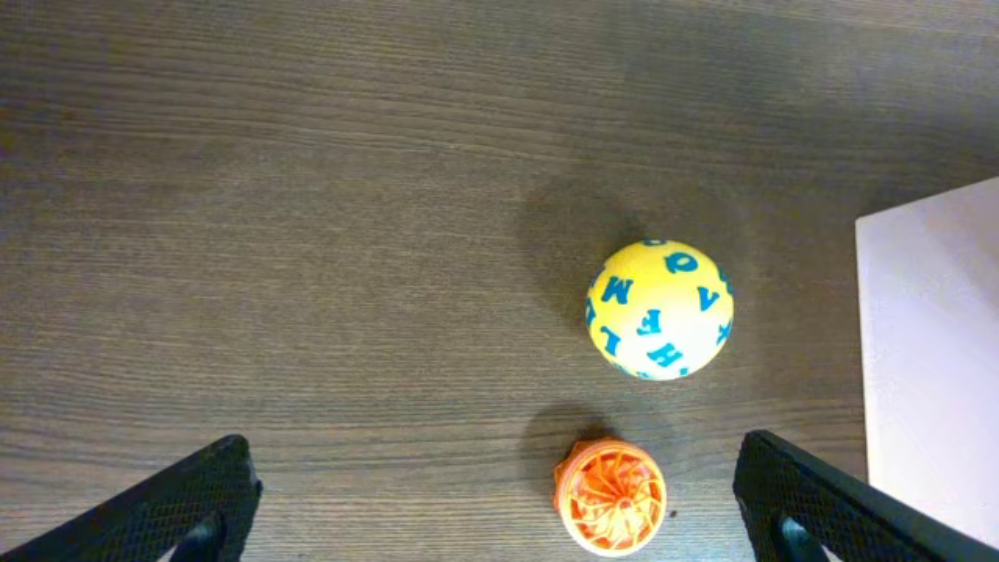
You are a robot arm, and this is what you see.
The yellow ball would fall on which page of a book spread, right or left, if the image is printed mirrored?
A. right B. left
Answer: B.
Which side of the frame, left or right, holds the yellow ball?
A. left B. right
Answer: B.
